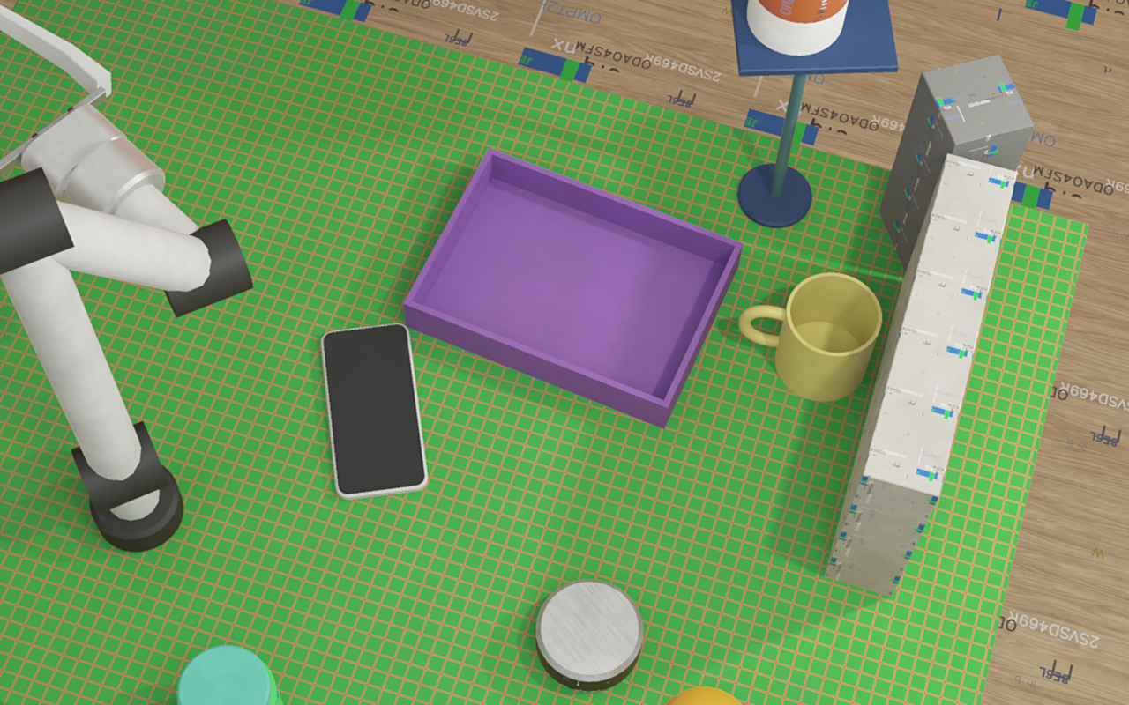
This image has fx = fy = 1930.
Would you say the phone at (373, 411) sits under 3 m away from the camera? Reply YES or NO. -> YES
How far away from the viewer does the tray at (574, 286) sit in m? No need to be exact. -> 1.7 m
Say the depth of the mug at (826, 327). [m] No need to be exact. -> 1.7 m
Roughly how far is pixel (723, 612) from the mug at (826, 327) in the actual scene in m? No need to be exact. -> 0.3 m
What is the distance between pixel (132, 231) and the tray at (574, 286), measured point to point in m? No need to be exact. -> 0.5 m
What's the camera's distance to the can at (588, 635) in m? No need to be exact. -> 1.5 m
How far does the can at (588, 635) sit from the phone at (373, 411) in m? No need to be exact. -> 0.3 m
